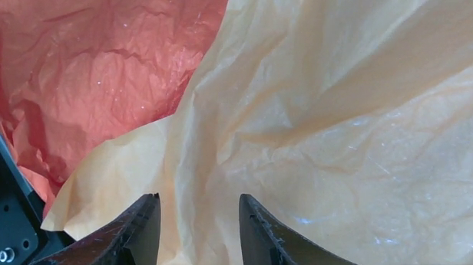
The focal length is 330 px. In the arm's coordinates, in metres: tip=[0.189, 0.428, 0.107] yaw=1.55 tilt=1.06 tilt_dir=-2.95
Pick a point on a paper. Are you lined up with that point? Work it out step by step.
Paper: pixel (351, 116)
Where the gripper would land if lowered straight down: (233, 203)
Offset right in the image ≈ 0.069 m
Offset up in the image ≈ 0.046 m
Image right, in the arm's axes = (cos(yaw), sin(yaw)) = (cos(1.55), sin(1.55)) = (0.021, 1.000)
Image up, in the arm's axes = (-sin(yaw), cos(yaw)) = (-1.000, 0.021)
Move = offset right × image right + offset up × image up = 0.069 × (0.021, 1.000) + 0.046 × (-1.000, 0.021) = (-0.045, 0.070) m
Target = tip + move = (0.189, 0.428) + (-0.045, 0.070) = (0.144, 0.498) m
Length of the move = √((-0.045)² + 0.070²) = 0.083 m
Lined up (within 0.02 m)? 0.083 ≥ 0.02, so no
